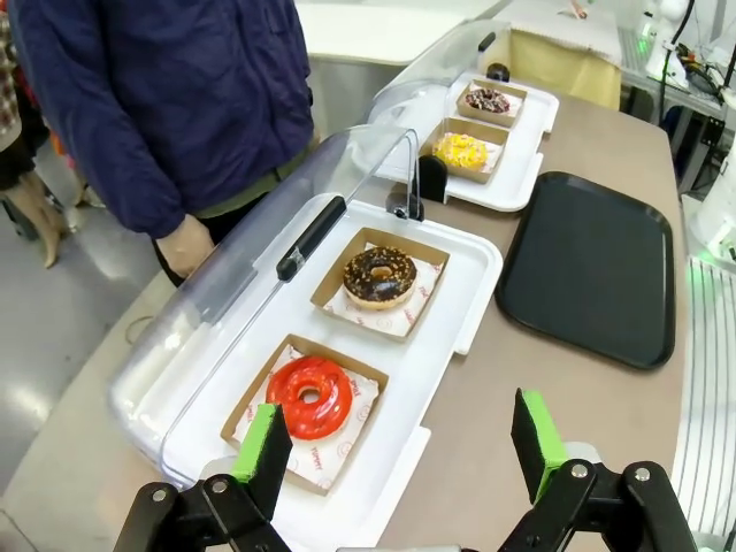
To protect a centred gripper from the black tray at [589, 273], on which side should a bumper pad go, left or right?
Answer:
right
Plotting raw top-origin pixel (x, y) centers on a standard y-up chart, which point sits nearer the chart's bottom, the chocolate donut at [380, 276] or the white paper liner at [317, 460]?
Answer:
the chocolate donut
